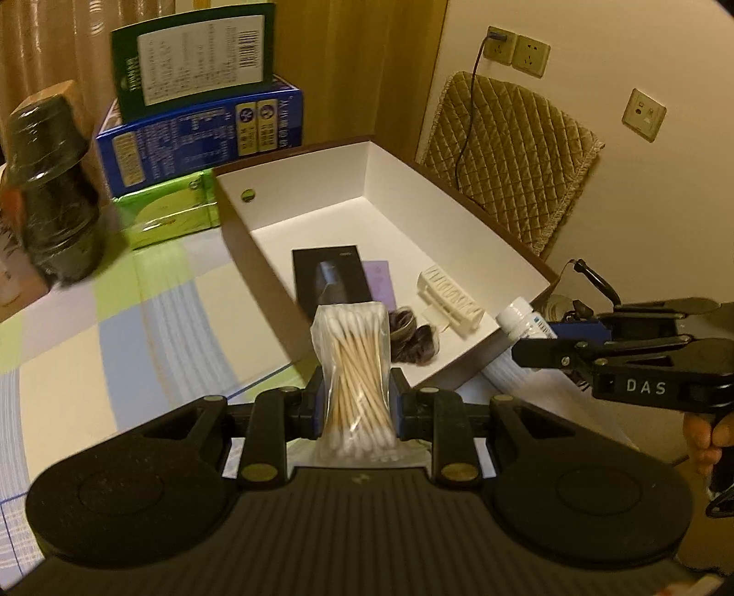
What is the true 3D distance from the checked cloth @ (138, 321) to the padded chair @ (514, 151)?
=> ~79.4 cm
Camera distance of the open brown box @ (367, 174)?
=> ~52.0 cm
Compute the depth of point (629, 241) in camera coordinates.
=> ~59.3 cm
